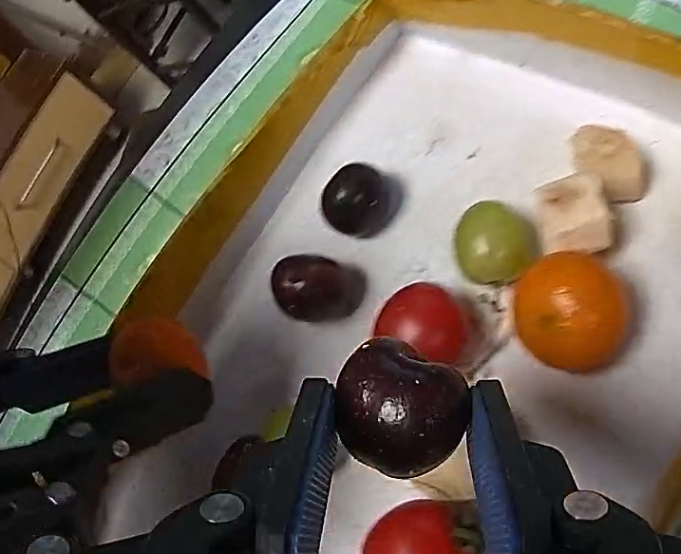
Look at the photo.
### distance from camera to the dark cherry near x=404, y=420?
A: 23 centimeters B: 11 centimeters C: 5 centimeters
B

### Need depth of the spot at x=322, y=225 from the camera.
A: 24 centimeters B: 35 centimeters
A

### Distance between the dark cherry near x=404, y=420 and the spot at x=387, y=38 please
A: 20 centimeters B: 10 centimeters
A

